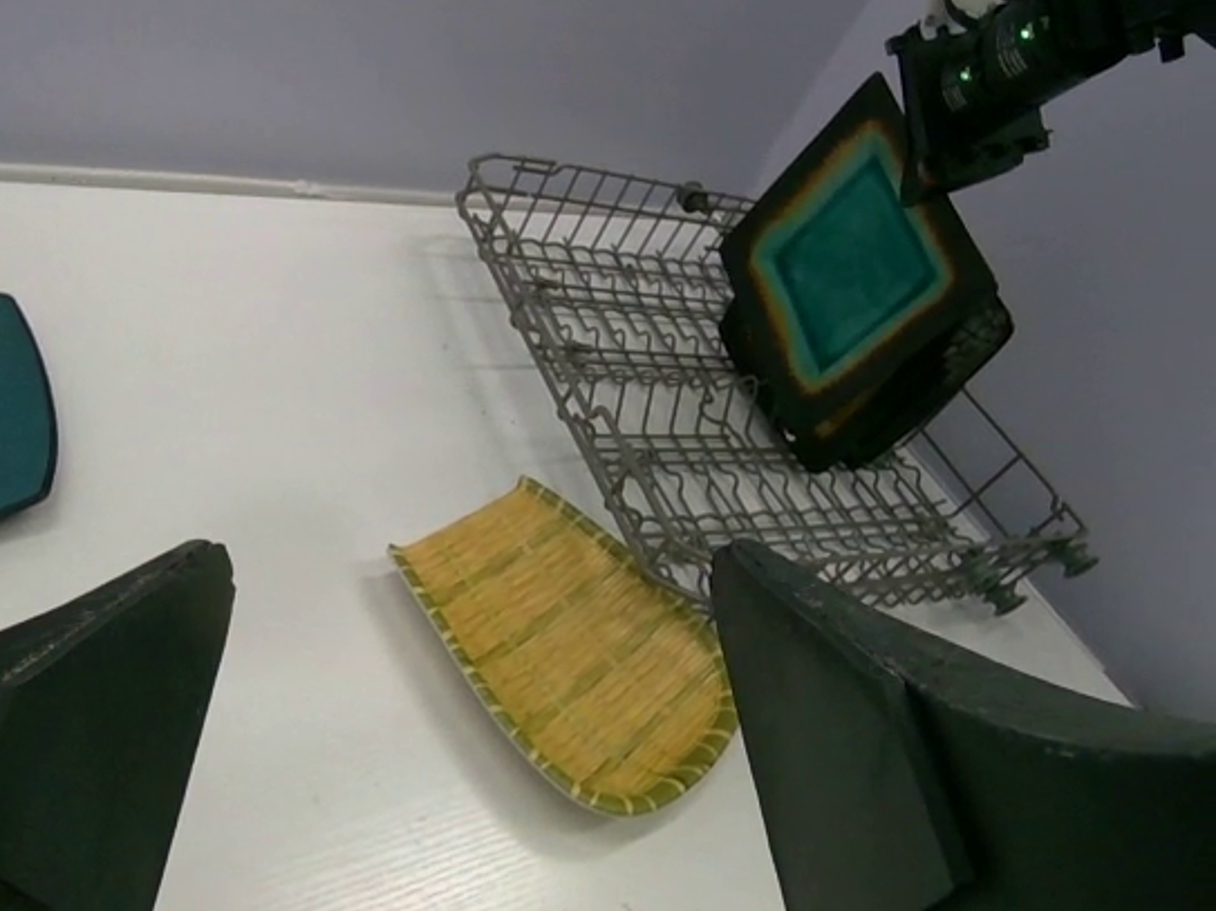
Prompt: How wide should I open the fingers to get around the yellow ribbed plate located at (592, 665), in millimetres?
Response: 204 millimetres

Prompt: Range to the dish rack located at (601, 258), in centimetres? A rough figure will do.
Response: 88 centimetres

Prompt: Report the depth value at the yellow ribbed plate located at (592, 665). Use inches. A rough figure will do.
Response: 21 inches

